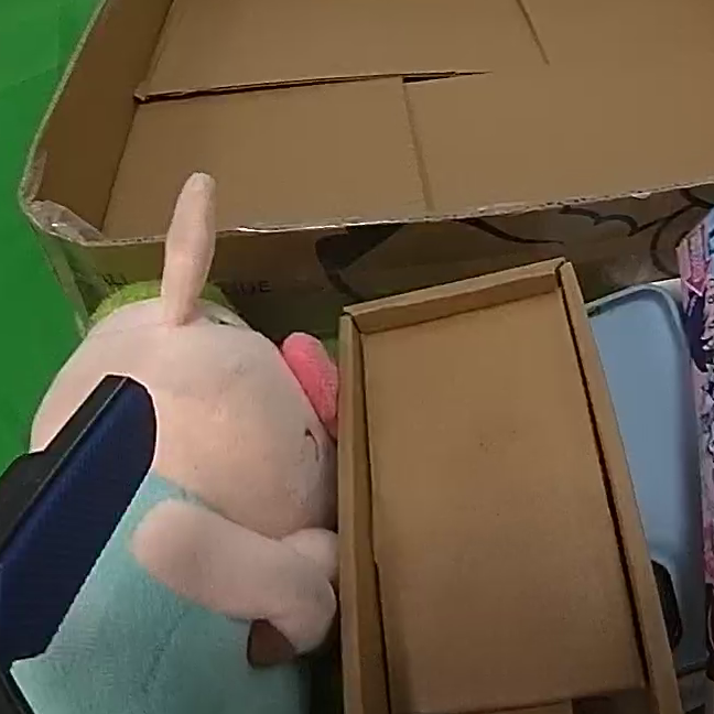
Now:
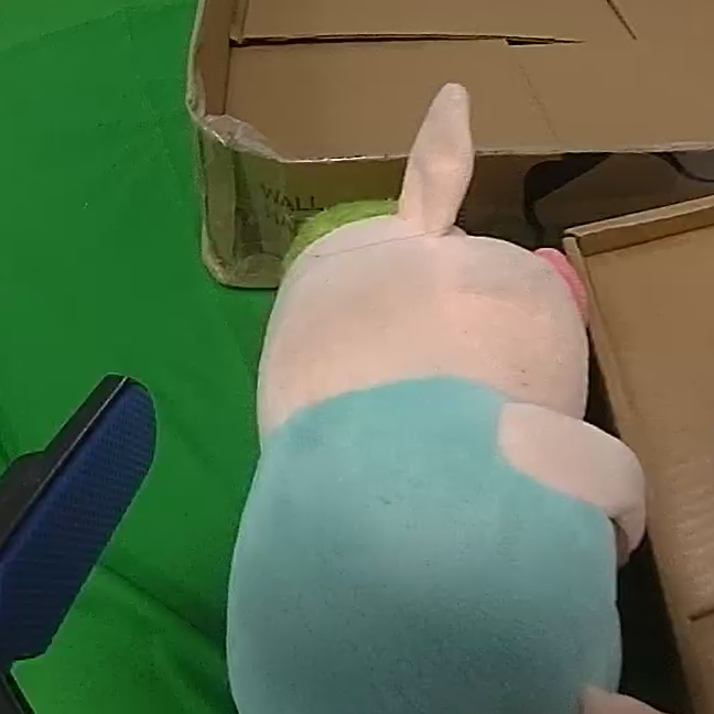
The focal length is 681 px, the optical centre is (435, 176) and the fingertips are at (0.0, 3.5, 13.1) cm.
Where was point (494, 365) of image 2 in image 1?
[170, 459]
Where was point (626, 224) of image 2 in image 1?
[403, 303]
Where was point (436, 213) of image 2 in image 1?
[172, 304]
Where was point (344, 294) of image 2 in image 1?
[76, 380]
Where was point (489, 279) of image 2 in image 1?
[181, 376]
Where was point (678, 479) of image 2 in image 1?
[411, 577]
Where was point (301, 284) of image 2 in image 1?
[64, 367]
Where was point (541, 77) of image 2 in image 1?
[426, 120]
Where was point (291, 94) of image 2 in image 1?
[177, 153]
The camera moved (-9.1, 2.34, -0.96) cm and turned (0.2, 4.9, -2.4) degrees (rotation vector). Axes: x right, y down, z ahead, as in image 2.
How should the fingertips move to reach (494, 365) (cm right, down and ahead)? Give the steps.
In image 1: (170, 459)
Lens distortion: too large to triangulate
Estimated depth ≈ 14.5 cm
Right of the camera = (x - centre x) * depth / focal length = (494 - 435) * 14.5 / 681 = 1.3 cm
Down from the camera = (y - centre y) * depth / focal length = (365 - 176) * 14.5 / 681 = 4.0 cm
From the fingertips = (right, down, depth) - fingertips = (1.3, 4.0, 14.5) - (0.0, 3.5, 13.1) = (1.3, 0.5, 1.4) cm
Would the fingertips close on that exact spot? maybe
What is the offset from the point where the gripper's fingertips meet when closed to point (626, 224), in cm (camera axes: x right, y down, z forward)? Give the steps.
In image 1: (403, 303)
Lens distortion: small
Corrected for the turn = (403, 303) rotated by (-0.2, -4.9, 2.4) degrees = (339, 304)
Parallax in x = 339 - 626 = -287 px
Pixels from centre = 339 - 435 = -96 px
Depth = (focal length * move right - pixels from centre * move ahead) / parallax = (681 * (-9.1) - (-96) * (-0.96)) / (-287) = (-6197.1 - 92.16) / (-287) = -6289.26 / (-287) = 21.9 cm
Right of the camera ≈ 6.3 cm
Down from the camera ≈ 1.6 cm
From the fingertips = (right, down, depth) - fingertips = (6.3, 1.6, 21.9) - (0.0, 3.5, 13.1) = (6.3, -1.9, 8.8) cm
Would the fingertips close on that exact spot? no
